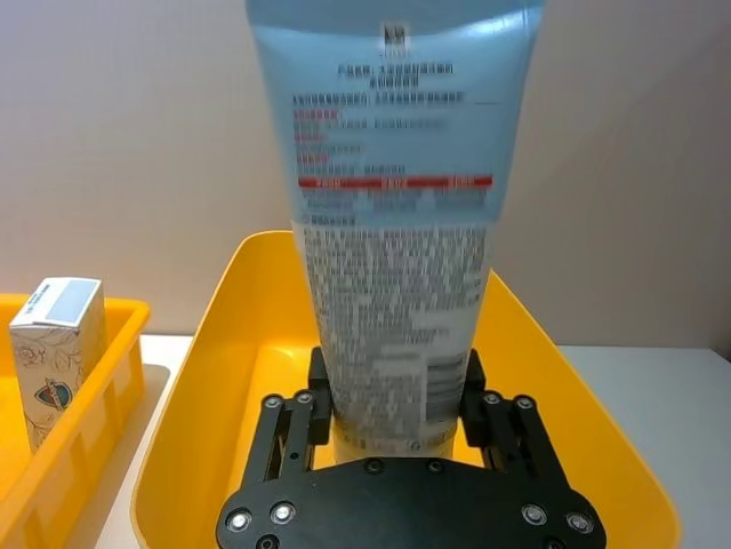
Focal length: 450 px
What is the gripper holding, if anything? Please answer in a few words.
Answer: A blue and white squeeze tube.
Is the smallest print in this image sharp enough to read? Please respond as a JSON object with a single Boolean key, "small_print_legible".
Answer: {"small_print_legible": false}
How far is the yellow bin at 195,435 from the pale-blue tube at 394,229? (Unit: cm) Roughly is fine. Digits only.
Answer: 16
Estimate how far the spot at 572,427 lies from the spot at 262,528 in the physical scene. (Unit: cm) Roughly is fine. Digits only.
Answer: 19
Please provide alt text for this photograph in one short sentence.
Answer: A black robotic gripper holds a blue and white tube above a yellow bin.
